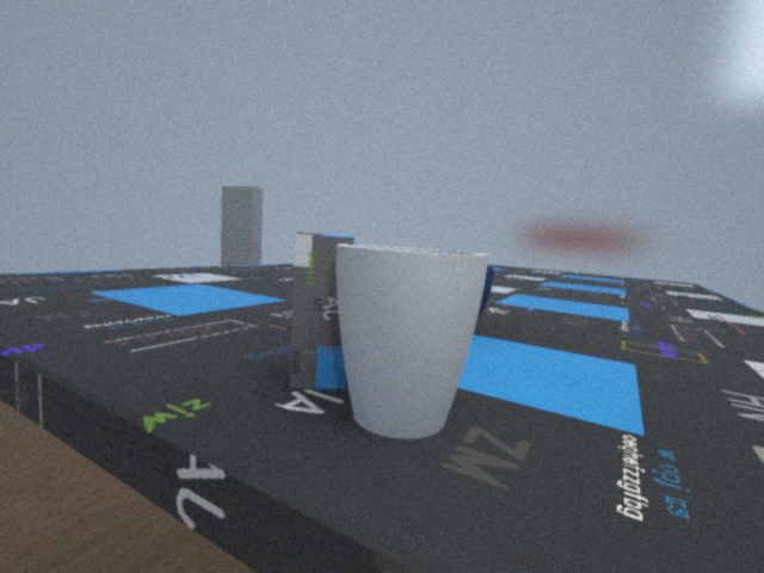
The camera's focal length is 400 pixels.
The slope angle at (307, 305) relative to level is 90 deg.
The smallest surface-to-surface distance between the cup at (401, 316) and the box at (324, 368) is 5 mm.
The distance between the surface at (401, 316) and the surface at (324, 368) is 67 mm.
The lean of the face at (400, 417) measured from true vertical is 13 deg.
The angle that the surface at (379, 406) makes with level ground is 77 deg.
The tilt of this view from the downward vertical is 83 deg.
